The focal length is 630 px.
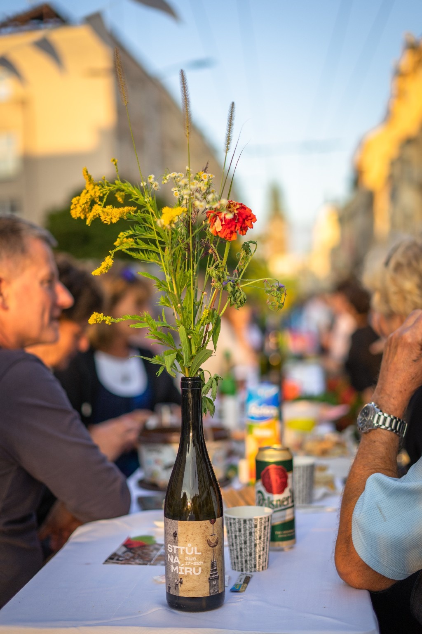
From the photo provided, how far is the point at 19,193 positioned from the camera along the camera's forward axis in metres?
30.0

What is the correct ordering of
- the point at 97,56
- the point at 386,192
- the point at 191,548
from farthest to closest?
the point at 386,192, the point at 97,56, the point at 191,548

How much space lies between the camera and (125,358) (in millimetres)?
4238

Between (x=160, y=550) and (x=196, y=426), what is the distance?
577 mm

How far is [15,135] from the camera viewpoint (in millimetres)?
30141

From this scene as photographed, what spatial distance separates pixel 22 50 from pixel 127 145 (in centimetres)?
645

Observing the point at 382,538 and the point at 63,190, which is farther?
the point at 63,190

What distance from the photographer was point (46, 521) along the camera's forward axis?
94.4 inches

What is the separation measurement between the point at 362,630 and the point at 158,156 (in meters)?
36.1

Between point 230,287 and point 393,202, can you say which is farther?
point 393,202

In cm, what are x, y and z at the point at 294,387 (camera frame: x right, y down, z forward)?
(65, 55, 490)

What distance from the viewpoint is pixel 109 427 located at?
273 cm

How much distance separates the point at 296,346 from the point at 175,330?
10420 mm

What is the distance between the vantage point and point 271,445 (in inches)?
81.9

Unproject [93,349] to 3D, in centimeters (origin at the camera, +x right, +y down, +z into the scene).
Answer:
(-78, 22, 417)

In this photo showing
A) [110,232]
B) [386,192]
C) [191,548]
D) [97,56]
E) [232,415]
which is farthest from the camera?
[386,192]

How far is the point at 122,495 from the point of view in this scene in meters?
2.03

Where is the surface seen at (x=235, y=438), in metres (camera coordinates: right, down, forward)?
(0.14, 0.68, 3.52)

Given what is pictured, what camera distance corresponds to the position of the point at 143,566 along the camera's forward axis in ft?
5.41

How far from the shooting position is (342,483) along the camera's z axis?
8.27ft

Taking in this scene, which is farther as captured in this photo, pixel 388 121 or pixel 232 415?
pixel 388 121

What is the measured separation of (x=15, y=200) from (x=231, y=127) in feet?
100

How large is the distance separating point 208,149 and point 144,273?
52699 mm
